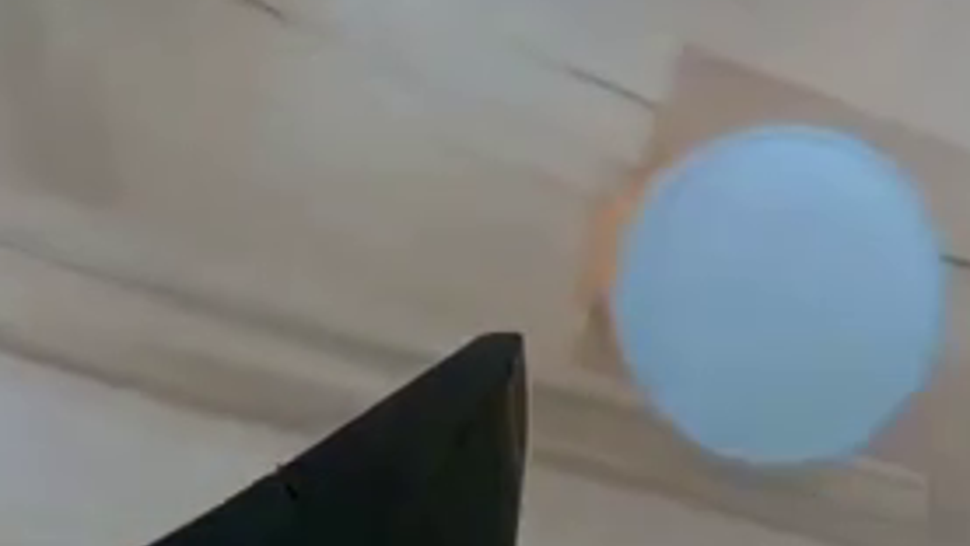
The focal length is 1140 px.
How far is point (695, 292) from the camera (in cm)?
8.7
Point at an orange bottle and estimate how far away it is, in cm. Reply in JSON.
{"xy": [775, 295], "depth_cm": 8.8}
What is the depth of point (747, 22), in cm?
14.9
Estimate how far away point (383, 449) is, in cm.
7.8
